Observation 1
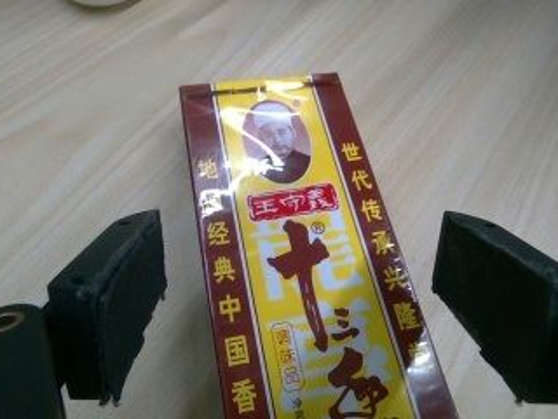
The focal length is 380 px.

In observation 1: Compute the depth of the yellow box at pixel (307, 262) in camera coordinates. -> 110 millimetres
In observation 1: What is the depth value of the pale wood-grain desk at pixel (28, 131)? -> 144 millimetres
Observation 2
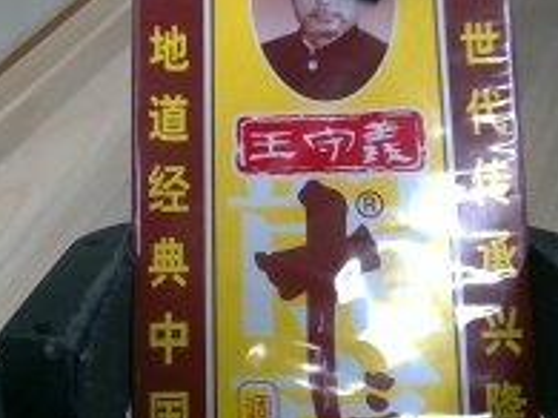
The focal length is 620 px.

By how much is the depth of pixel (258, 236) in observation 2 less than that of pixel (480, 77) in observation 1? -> 104 millimetres
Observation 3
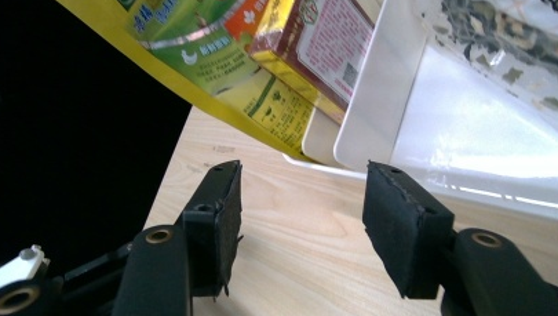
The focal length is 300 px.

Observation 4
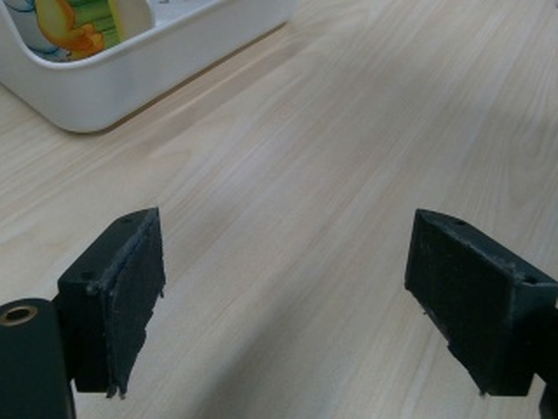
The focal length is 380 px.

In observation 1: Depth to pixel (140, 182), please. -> 141 millimetres
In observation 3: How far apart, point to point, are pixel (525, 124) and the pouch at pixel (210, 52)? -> 174 millimetres
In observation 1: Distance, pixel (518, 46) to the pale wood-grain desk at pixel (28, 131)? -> 234 millimetres
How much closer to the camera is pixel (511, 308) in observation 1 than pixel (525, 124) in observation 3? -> 92 millimetres
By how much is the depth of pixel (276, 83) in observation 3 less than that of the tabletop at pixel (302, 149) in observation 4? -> 54 millimetres
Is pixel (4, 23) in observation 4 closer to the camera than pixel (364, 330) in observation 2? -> no
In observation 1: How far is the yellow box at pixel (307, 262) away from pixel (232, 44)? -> 116 millimetres
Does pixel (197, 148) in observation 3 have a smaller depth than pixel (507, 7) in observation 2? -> no
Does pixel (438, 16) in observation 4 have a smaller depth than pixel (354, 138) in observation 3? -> no
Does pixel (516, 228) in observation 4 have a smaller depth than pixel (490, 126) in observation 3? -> no
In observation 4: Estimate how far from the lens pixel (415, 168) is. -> 237 millimetres
